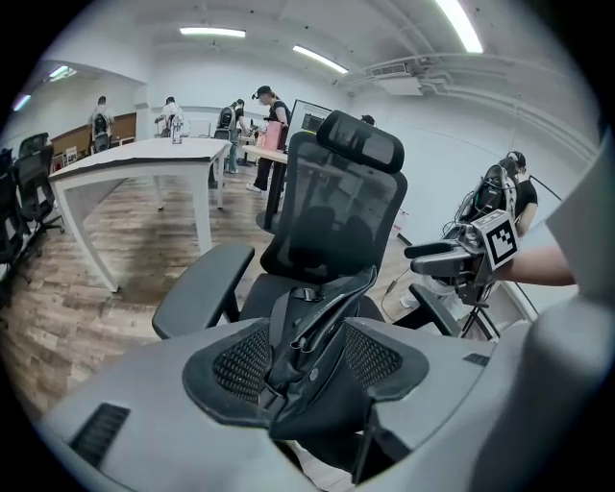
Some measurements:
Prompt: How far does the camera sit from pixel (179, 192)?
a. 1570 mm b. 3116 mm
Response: a. 1570 mm

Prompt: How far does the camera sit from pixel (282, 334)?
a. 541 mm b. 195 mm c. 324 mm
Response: c. 324 mm

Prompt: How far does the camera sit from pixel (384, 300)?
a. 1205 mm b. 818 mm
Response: a. 1205 mm

